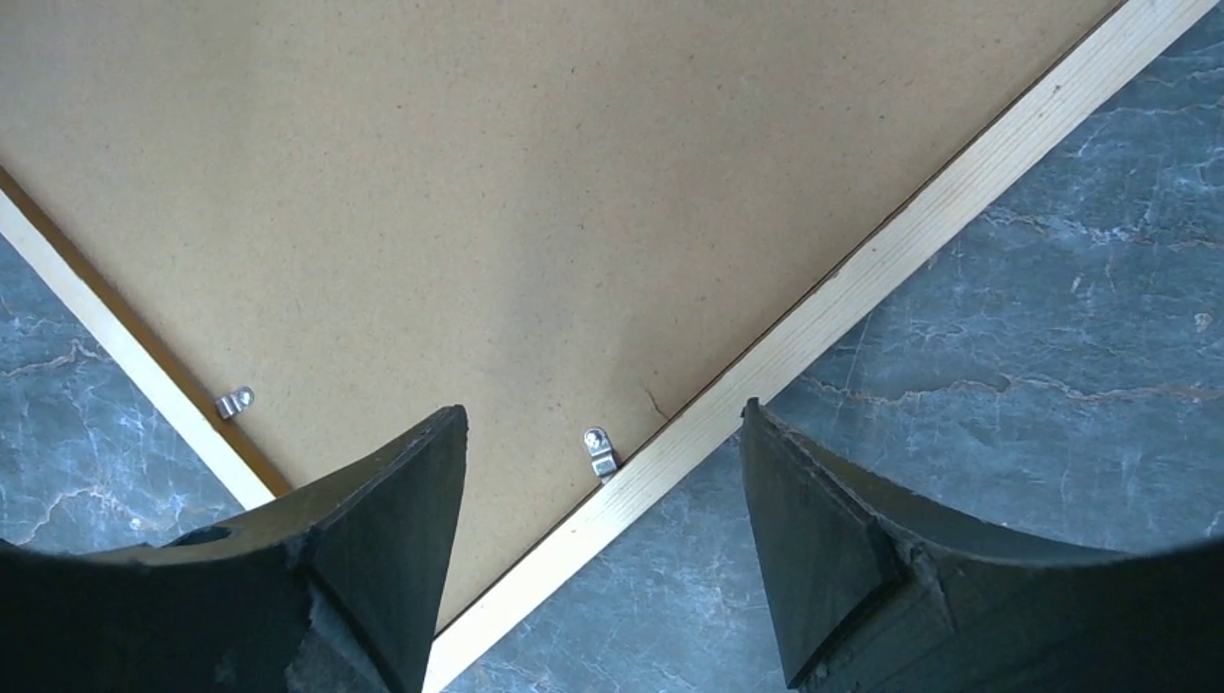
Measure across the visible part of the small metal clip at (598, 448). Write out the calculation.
Actual size ≈ 1.7 cm
Endpoints: (591, 428), (609, 476)
Size in pixels = √((609 - 591)² + (476 - 428)²) = 51 px
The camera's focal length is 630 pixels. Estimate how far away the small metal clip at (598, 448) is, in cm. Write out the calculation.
Depth = focal length · actual size / size in pixels = 630 · 1.7 / 51 = 21.0 cm
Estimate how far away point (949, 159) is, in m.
0.181
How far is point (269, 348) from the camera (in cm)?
23.6
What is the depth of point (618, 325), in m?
0.204
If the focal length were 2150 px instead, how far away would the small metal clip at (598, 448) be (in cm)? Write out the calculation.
Depth = focal length · actual size / size in pixels = 2150 · 1.7 / 51 = 71.7 cm
